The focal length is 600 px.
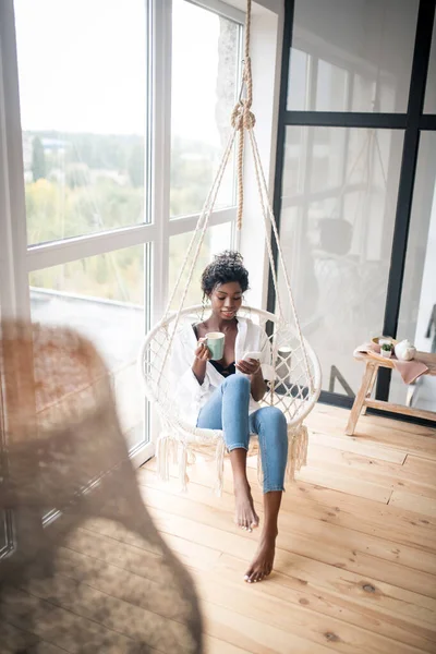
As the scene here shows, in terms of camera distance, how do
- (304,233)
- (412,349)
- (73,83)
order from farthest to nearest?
(304,233) > (412,349) > (73,83)

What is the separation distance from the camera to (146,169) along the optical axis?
209 centimetres

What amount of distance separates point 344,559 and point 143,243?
4.00ft

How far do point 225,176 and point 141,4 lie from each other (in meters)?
1.00

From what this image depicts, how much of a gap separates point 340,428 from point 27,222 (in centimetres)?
175

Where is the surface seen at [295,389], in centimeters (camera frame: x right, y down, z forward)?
(40, 32, 308)

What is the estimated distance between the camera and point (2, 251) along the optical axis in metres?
1.37

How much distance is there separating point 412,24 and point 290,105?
1.99 feet

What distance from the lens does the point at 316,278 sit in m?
2.91

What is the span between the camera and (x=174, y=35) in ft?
7.07

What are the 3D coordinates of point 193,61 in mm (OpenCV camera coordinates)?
(-95, -1030, 2326)

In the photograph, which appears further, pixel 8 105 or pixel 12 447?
pixel 8 105

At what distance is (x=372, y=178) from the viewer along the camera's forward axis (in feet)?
8.86

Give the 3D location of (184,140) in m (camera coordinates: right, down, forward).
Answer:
(-0.13, -0.73, 2.36)

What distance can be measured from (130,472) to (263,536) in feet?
5.21

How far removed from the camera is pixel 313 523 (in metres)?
2.01

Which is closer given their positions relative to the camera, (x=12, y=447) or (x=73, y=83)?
(x=12, y=447)

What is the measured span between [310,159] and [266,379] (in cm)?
126

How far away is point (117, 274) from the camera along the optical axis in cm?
60

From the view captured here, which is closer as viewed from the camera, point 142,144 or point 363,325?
point 142,144

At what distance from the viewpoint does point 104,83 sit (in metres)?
1.74

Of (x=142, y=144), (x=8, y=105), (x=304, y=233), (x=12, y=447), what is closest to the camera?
(x=12, y=447)

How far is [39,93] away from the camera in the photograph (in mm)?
1429
